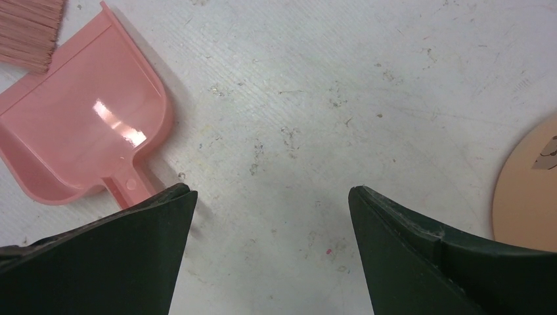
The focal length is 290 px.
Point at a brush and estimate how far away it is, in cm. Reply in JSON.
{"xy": [29, 16], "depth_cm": 24.6}
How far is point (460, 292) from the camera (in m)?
0.062
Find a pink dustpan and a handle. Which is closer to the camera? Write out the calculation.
Pink dustpan: pixel (86, 114), depth: about 25.0 cm
Handle: pixel (128, 185), depth: about 22.3 cm
Compare the depths: 22.3 < 25.0
Closer to the camera: handle
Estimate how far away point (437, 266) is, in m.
0.070
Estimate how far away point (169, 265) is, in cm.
11.6
